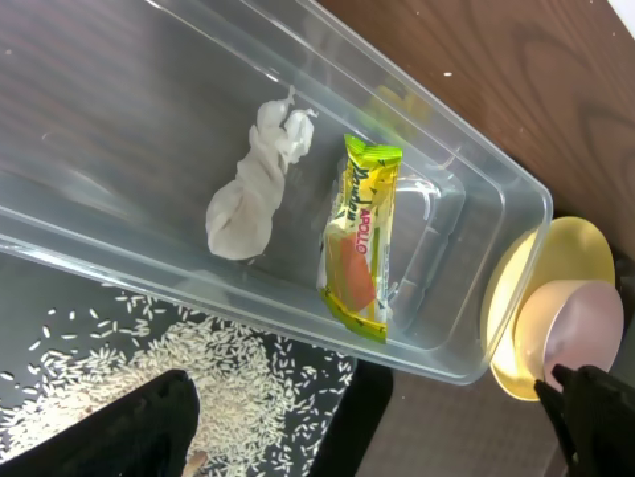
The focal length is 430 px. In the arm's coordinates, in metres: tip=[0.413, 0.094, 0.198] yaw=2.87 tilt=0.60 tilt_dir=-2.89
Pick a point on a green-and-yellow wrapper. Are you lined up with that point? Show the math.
Green-and-yellow wrapper: pixel (357, 239)
Spot straight below the gripper: (218, 251)
Gap right in the image ≈ 0.076 m
Gap up in the image ≈ 0.006 m
Image right, in the arm's axes = (cos(yaw), sin(yaw)) = (cos(2.87), sin(2.87)) = (-0.963, 0.268)
Image up, in the arm's axes = (-sin(yaw), cos(yaw)) = (-0.268, -0.963)
Move = gap right · image right + gap up · image up = 0.076 · (-0.963, 0.268) + 0.006 · (-0.268, -0.963) = (-0.075, 0.015) m
Goal = tip + move = (0.413, 0.094) + (-0.075, 0.015) = (0.338, 0.109) m
Length of the move = √((-0.075)² + 0.015²) = 0.076 m
Lined up (within 0.02 m)? 0.076 ≥ 0.02, so no
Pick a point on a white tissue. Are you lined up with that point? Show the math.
White tissue: pixel (254, 192)
Spot straight below the gripper: (218, 251)
Gap right in the image ≈ 0.022 m
Gap up in the image ≈ 0.033 m
Image right, in the arm's axes = (cos(yaw), sin(yaw)) = (cos(2.87), sin(2.87)) = (-0.963, 0.268)
Image up, in the arm's axes = (-sin(yaw), cos(yaw)) = (-0.268, -0.963)
Move = gap right · image right + gap up · image up = 0.022 · (-0.963, 0.268) + 0.033 · (-0.268, -0.963) = (-0.030, -0.026) m
Goal = tip + move = (0.413, 0.094) + (-0.030, -0.026) = (0.383, 0.068) m
Length of the move = √((-0.030)² + (-0.026)²) = 0.040 m
Lined up (within 0.02 m)? 0.040 ≥ 0.02, so no
